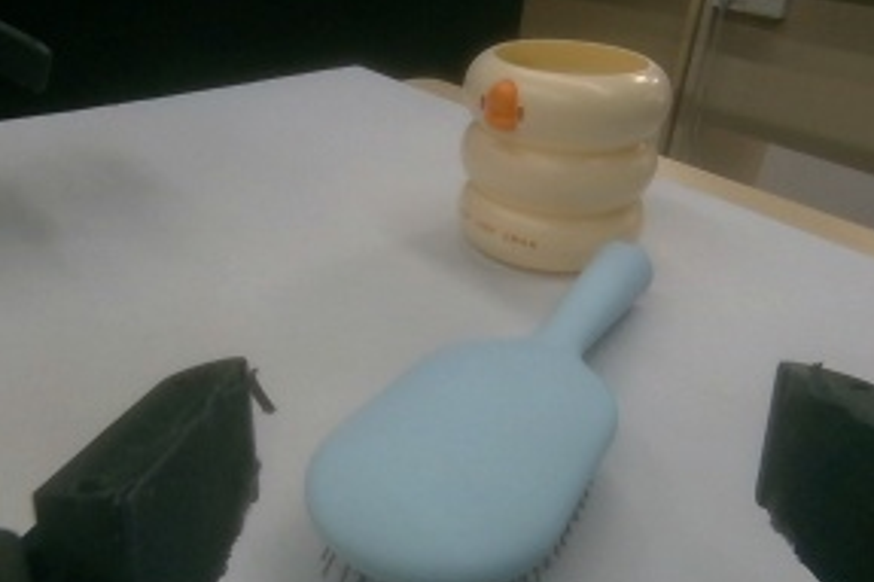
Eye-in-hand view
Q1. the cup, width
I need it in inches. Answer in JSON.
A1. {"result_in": 3.8}

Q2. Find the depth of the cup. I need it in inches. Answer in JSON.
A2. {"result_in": 11.7}

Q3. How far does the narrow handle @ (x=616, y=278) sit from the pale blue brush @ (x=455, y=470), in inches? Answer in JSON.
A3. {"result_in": 5.8}

